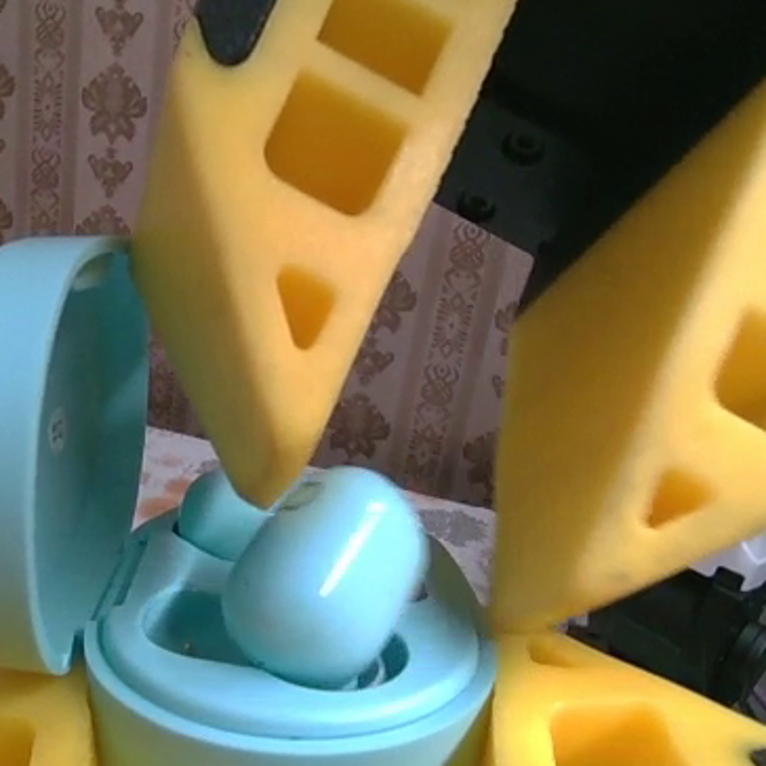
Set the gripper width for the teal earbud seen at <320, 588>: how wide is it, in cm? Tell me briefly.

I'd put it at 1.4cm.

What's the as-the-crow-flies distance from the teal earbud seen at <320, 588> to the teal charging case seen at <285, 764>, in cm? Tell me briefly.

About 1.4cm.

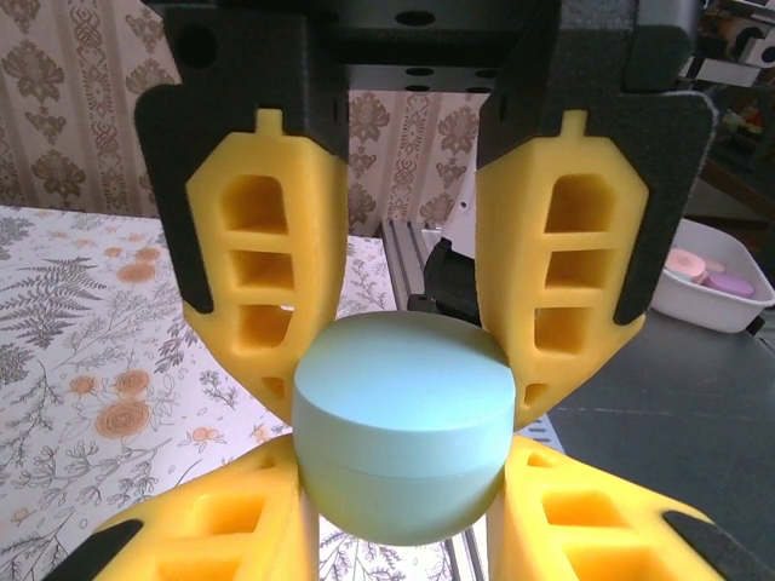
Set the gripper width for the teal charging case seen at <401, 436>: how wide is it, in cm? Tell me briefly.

I'd put it at 3.5cm.

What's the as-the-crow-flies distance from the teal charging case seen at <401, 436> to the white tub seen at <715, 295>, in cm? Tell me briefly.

About 71.6cm.

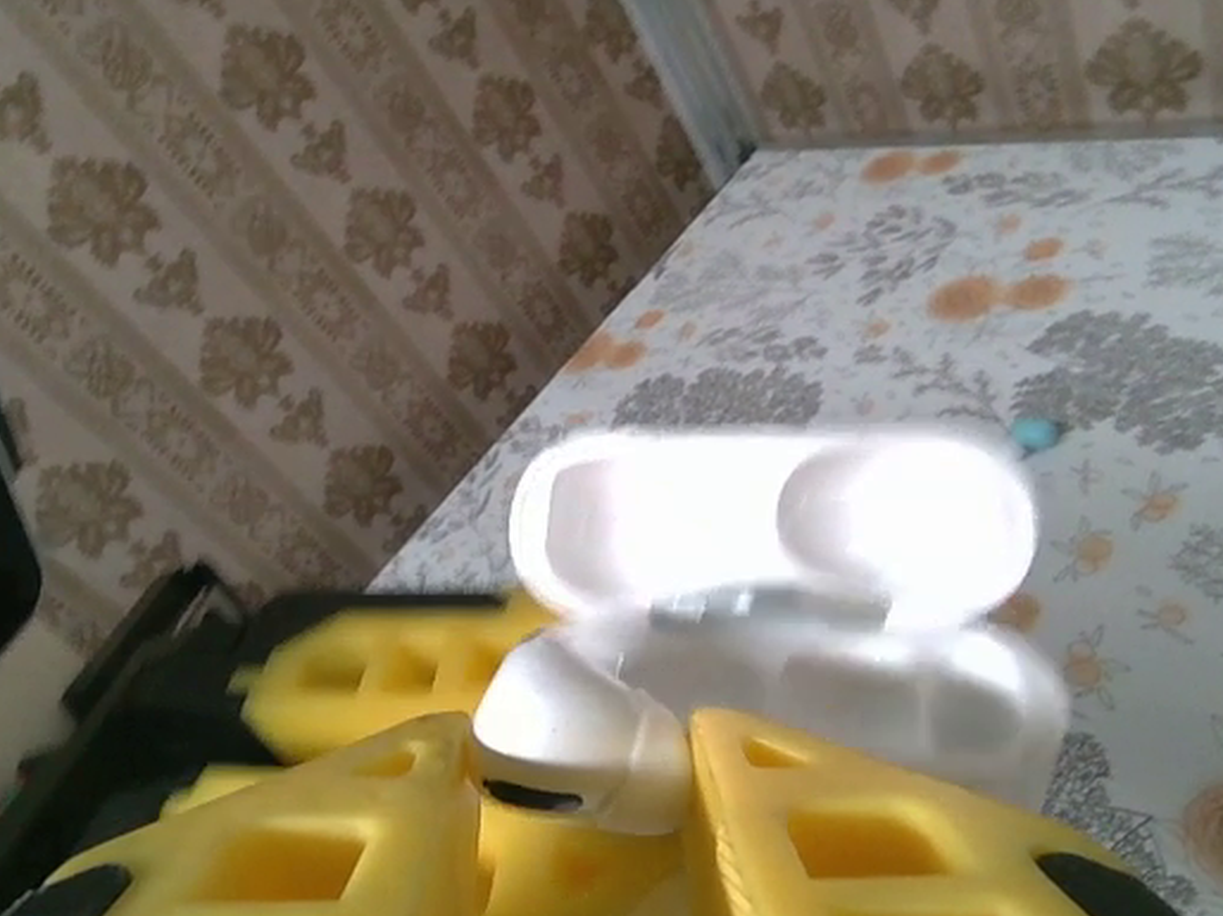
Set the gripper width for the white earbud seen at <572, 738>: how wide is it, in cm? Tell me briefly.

I'd put it at 1.3cm.

